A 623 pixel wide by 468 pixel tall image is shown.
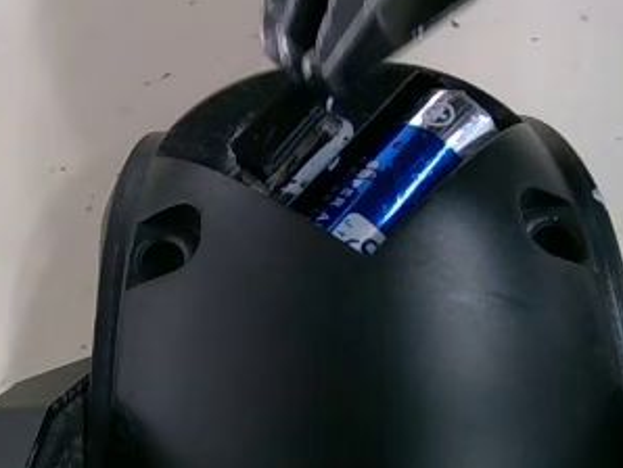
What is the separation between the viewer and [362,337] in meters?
0.078

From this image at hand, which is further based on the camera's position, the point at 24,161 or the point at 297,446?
the point at 24,161

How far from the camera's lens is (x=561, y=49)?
0.129 metres

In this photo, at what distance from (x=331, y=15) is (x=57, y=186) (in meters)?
0.050

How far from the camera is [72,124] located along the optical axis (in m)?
0.119

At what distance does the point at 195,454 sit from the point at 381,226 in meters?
0.029

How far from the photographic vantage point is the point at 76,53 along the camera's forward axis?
0.411 feet

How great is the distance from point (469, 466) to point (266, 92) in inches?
1.92

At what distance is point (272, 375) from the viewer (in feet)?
0.253

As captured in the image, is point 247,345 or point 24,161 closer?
point 247,345

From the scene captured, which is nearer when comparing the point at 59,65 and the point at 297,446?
the point at 297,446

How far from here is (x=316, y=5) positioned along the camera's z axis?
0.277ft

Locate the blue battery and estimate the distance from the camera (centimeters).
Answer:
(391, 174), 8.8 centimeters

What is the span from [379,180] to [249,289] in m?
0.018

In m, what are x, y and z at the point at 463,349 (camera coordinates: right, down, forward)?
(0.014, 0.011, 0.078)

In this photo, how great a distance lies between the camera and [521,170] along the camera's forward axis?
92mm

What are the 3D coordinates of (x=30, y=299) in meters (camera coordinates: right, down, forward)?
(-0.036, 0.009, 0.105)

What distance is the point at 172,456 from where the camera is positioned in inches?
2.94
